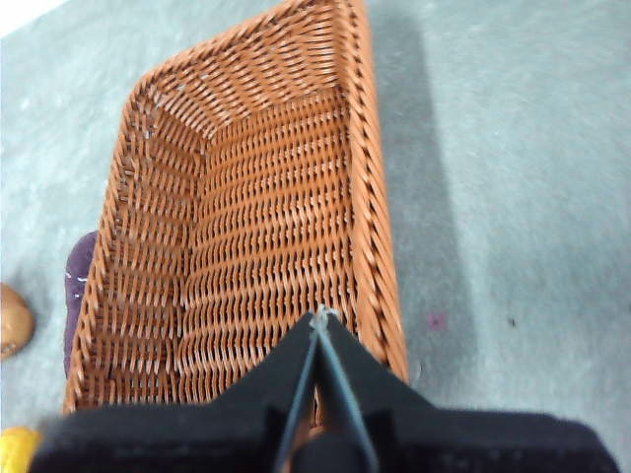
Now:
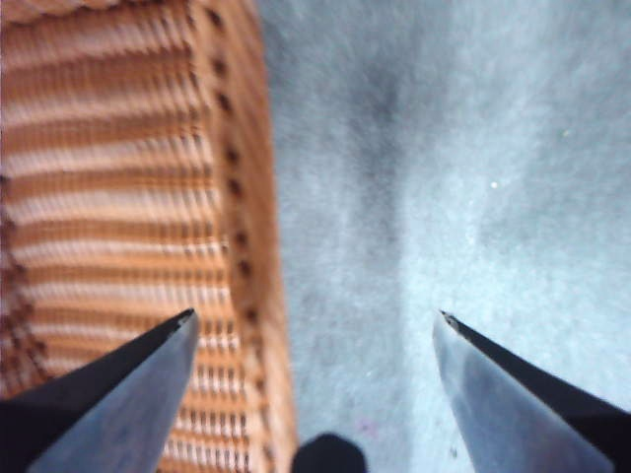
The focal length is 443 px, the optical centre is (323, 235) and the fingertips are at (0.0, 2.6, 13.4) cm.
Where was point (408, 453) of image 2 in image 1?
[475, 334]
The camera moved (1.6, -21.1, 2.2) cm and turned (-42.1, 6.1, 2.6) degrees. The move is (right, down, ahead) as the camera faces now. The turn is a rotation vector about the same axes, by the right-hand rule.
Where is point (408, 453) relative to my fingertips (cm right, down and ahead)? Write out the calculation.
Match in image 1: (475, 334)
Lens distortion: small
Corrected for the turn = (475, 334) rotated by (42.1, -6.1, -2.6) degrees = (434, -21)
Disparity in y = -21 - 453 = -474 px
Pixels from centre = -21 - 235 = -256 px
Depth = (focal length * move down - pixels from centre * move ahead) / disparity = (443 * (-21.1) - (-256) * 2.2) / (-474) = (-9347.3 - (-563.2)) / (-474) = -8784.1 / (-474) = 18.5 cm
Right of the camera = (x - centre x) * depth / focal length = (408 - 323) * 18.5 / 443 = 3.5 cm
Down from the camera = (y - centre y) * depth / focal length = (453 - 235) * 18.5 / 443 = 9.1 cm
Offset = (right, down, depth) - fingertips = (3.5, 9.1, 18.5) - (0.0, 2.6, 13.4) = (3.5, 6.5, 5.1) cm
Between the fingers? no
